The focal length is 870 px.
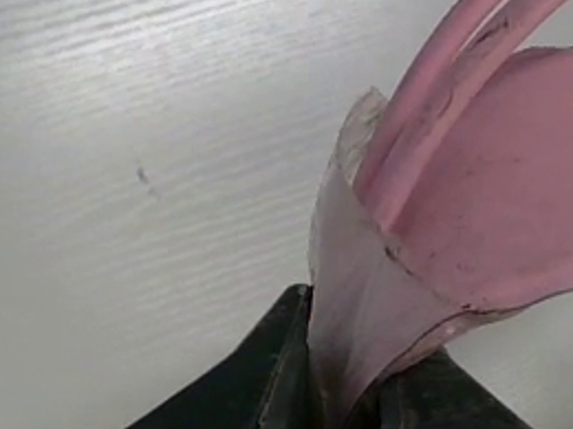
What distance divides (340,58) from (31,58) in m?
0.122

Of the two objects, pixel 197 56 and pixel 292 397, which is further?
pixel 197 56

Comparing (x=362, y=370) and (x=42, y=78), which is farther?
(x=42, y=78)

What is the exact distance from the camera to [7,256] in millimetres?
319

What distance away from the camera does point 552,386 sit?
1.229ft

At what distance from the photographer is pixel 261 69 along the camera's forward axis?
355 millimetres

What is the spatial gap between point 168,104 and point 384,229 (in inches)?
9.48

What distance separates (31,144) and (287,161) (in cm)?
9.7

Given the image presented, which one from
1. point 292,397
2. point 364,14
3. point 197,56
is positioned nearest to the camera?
point 292,397

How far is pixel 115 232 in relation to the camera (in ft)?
1.084

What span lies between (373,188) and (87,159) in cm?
23.0

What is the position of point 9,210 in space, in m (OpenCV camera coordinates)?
(-0.098, -0.002, 0.321)

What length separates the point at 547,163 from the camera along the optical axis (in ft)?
0.369

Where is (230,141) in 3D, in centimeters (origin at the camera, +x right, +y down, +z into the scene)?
(-2.1, -2.9, 34.7)

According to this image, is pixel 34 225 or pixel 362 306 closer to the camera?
pixel 362 306

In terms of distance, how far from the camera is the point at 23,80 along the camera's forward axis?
32.8cm

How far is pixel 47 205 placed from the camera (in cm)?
32.5

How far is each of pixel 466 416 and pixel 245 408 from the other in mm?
23

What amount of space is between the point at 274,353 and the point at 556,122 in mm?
50

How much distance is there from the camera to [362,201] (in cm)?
11.8

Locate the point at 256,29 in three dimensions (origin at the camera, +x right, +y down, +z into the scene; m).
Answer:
(-0.011, -0.076, 0.356)

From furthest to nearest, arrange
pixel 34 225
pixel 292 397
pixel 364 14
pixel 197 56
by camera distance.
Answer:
pixel 364 14 > pixel 197 56 > pixel 34 225 > pixel 292 397

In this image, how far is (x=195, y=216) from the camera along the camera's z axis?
339 millimetres
